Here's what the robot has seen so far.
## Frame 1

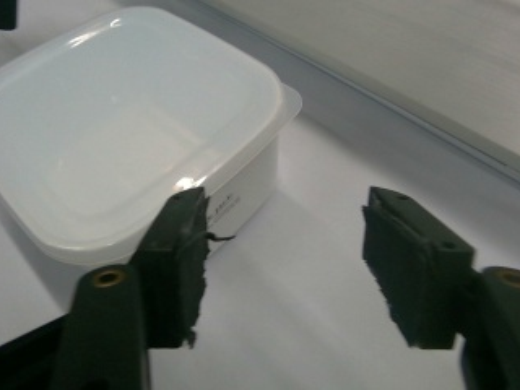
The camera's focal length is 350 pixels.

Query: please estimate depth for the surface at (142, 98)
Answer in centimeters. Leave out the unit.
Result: 15
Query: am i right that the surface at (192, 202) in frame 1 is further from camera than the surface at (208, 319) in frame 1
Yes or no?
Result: no
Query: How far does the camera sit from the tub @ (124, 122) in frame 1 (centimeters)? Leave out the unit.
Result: 14
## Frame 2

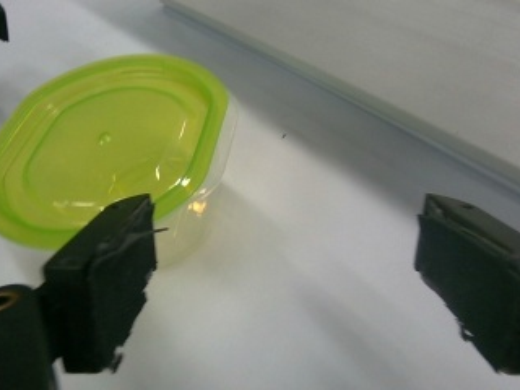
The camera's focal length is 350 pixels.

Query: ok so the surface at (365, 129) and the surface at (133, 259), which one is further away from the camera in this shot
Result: surface at (365, 129)
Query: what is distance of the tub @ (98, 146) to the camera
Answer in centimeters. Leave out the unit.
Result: 16
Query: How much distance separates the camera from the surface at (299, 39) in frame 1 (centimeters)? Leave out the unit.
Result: 24
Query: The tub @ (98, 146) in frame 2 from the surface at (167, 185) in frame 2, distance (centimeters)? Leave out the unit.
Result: 4
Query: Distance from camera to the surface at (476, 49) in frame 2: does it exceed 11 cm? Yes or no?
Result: yes
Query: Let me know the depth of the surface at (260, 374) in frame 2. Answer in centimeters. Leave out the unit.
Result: 15
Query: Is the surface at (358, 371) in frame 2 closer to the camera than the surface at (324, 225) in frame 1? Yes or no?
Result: yes
